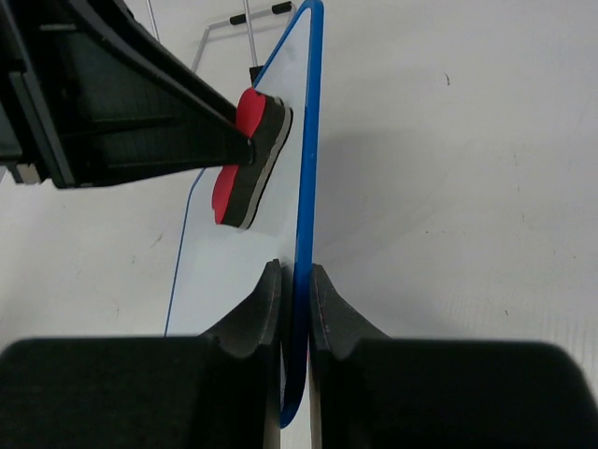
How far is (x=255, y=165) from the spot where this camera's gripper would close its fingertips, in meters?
0.06

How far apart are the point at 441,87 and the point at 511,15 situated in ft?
0.28

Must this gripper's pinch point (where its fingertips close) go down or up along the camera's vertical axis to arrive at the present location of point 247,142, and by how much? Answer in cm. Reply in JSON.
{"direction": "up", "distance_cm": 5.9}

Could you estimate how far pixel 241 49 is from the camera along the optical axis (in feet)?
1.60

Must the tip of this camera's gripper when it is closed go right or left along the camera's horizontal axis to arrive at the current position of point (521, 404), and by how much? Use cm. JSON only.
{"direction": "right", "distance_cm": 1.9}

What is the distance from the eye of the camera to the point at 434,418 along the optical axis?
28 mm

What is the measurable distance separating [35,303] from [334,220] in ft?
1.53

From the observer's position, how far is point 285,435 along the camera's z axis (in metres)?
0.30

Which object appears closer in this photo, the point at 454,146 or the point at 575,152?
the point at 575,152

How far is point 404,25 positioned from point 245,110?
0.28m

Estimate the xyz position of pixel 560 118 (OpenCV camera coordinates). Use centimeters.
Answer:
(20.1, -8.6, 27.9)

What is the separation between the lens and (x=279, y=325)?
0.274ft

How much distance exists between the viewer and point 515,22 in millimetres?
321

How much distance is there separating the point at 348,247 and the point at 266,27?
0.33 meters

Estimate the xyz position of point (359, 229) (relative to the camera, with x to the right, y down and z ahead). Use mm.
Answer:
(53, 0, 327)

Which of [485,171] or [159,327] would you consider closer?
[485,171]

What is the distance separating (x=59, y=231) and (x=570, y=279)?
0.63 m

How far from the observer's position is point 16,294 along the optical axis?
55.5 cm

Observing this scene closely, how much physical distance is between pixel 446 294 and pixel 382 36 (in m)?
0.28

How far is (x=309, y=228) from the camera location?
0.452 feet

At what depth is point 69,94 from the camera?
0.14 m

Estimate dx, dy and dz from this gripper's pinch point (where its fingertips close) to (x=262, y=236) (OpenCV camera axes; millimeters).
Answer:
(-18, -14, 34)

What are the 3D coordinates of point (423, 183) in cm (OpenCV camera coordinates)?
(10.6, -3.9, 31.3)

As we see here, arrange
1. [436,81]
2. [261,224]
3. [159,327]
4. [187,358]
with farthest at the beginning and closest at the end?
[159,327] → [436,81] → [261,224] → [187,358]

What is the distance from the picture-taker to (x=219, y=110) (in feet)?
0.58

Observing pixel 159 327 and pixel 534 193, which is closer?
pixel 534 193

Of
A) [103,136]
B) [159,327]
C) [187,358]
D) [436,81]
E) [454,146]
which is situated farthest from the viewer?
[159,327]
